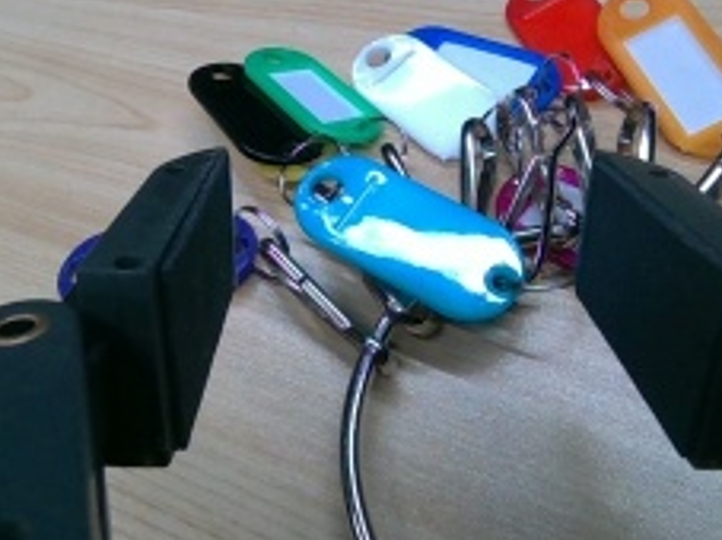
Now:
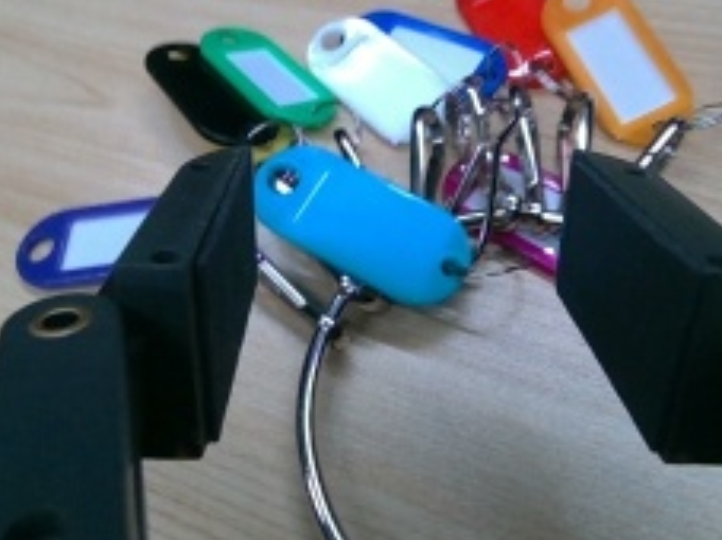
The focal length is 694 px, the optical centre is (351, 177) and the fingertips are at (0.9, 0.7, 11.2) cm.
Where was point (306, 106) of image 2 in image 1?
[352, 123]
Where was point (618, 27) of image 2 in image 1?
[680, 34]
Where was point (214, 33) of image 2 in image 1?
[258, 53]
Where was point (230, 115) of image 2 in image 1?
[273, 134]
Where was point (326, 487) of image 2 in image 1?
[372, 524]
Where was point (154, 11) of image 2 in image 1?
[201, 35]
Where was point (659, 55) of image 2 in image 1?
out of view
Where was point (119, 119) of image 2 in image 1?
[164, 141]
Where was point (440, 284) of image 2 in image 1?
[490, 301]
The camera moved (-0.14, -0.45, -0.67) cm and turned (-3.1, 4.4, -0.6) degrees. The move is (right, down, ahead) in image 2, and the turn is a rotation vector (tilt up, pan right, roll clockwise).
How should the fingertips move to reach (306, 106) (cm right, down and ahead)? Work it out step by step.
Match in image 1: (352, 123)
Lens distortion: small
Corrected for the turn = (352, 123) rotated by (3.1, -4.4, 0.6) degrees = (299, 85)
Parallax in y = 85 − 106 = -21 px
Pixels from centre = 85 − 177 = -92 px
Depth = (focal length × move down − pixels from centre × move ahead) / parallax = (694 × (-0.45) − (-92) × (-0.67)) / (-21) = (-312.3 − 61.64) / (-21) = -373.94 / (-21) = 17.8 cm
Right of the camera = (x − centre x) × depth / focal length = (306 − 351) × 17.8 / 694 = -1.2 cm
Down from the camera = (y − centre y) × depth / focal length = (106 − 177) × 17.8 / 694 = -1.8 cm
From the fingertips = (right, down, depth) − fingertips = (-1.2, -1.8, 17.8) − (0.9, 0.7, 11.2) = (-2.1, -2.5, 6.6) cm
If I closed now, would that point be between the fingertips? no
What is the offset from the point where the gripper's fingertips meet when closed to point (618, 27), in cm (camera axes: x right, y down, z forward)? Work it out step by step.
Match in image 1: (680, 34)
Lens distortion: small
Corrected for the turn = (680, 34) rotated by (3.1, -4.4, 0.6) degrees = (622, 3)
Parallax in y = 3 − 27 = -24 px
Pixels from centre = 3 − 177 = -174 px
Depth = (focal length × move down − pixels from centre × move ahead) / parallax = (694 × (-0.45) − (-174) × (-0.67)) / (-24) = (-312.3 − 116.58) / (-24) = -428.88 / (-24) = 17.9 cm
Right of the camera = (x − centre x) × depth / focal length = (618 − 351) × 17.9 / 694 = 6.9 cm
Down from the camera = (y − centre y) × depth / focal length = (27 − 177) × 17.9 / 694 = -3.9 cm
From the fingertips = (right, down, depth) − fingertips = (6.9, -3.9, 17.9) − (0.9, 0.7, 11.2) = (6.0, -4.6, 6.7) cm
If I closed now, would that point be between the fingertips? no
